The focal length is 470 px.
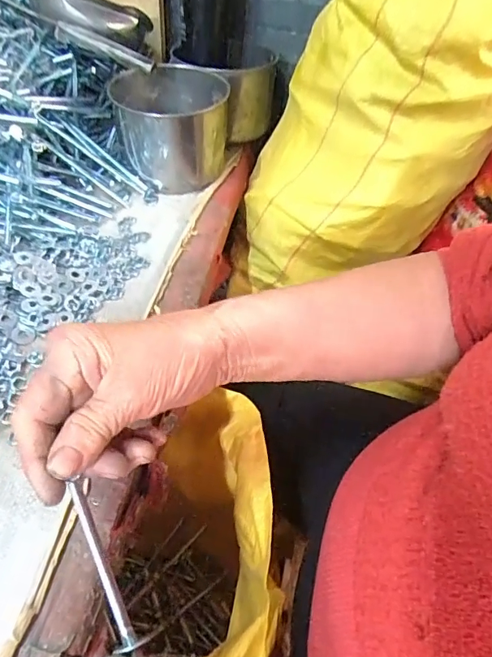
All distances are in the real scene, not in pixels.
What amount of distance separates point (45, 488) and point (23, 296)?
22.8cm

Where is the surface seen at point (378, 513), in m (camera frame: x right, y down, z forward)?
(0.078, 0.109, 0.270)

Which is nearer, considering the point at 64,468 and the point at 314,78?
the point at 64,468

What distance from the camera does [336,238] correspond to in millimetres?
569

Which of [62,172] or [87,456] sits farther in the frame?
[62,172]

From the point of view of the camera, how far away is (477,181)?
1.874 ft

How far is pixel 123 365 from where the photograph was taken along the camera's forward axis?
23.9 centimetres

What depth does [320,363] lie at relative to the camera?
32.0cm

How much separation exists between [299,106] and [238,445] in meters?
0.393

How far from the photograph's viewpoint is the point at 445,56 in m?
0.467

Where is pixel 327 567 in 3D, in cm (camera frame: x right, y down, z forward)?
(5.0, 14.6, 27.9)

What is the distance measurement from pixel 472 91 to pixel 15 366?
497mm

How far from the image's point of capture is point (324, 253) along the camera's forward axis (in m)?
0.593

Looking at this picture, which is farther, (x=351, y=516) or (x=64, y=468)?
(x=351, y=516)

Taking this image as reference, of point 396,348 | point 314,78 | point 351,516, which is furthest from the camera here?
point 314,78

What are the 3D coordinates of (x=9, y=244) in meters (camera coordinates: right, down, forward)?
(-0.221, -0.078, 0.431)

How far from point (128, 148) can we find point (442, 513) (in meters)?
0.482

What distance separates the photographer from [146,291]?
1.456 ft

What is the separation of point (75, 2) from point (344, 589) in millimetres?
586

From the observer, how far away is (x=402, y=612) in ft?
0.751

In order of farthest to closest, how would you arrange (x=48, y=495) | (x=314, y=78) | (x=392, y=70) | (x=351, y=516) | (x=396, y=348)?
1. (x=314, y=78)
2. (x=392, y=70)
3. (x=396, y=348)
4. (x=351, y=516)
5. (x=48, y=495)

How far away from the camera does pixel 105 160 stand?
0.526 meters

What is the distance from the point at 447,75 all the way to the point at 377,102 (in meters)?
0.067
